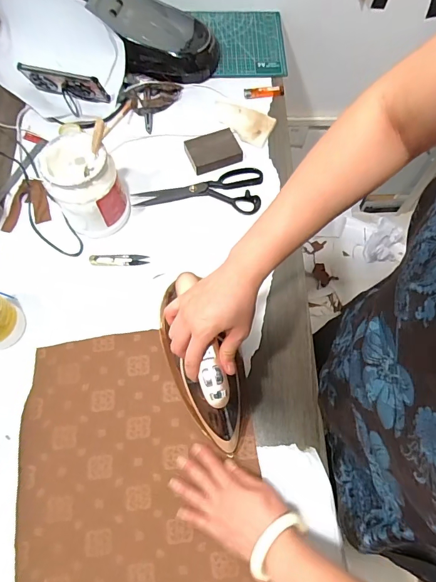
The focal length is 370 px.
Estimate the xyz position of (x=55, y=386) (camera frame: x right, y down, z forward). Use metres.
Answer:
(-0.258, 0.152, 0.592)

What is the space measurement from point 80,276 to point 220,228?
31.3 centimetres

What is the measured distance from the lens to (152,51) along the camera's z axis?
33.36 inches

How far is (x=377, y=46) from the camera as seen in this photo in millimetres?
1158

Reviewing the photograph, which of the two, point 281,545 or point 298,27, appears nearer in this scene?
point 281,545

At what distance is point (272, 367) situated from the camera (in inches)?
23.89

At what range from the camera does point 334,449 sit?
493 mm

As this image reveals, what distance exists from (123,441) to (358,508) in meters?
0.333

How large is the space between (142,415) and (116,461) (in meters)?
0.074

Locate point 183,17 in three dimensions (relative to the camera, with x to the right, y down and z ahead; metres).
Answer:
(-0.083, -0.661, 0.904)

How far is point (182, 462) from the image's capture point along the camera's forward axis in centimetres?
53.9

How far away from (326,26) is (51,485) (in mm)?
1325

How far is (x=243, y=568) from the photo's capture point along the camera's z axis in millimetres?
495

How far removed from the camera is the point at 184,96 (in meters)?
0.867

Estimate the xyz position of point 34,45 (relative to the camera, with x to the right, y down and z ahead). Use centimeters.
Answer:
(-43.8, -58.5, 88.9)

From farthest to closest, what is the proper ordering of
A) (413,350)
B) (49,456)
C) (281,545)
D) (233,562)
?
1. (49,456)
2. (233,562)
3. (281,545)
4. (413,350)

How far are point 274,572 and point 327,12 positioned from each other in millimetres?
1310

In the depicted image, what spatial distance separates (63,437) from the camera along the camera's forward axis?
56.3 centimetres

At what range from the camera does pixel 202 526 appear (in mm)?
502

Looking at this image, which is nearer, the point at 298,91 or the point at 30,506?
the point at 30,506

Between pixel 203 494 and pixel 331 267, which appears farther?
pixel 331 267

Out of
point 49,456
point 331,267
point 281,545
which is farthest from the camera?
point 331,267

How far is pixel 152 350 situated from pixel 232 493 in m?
0.244
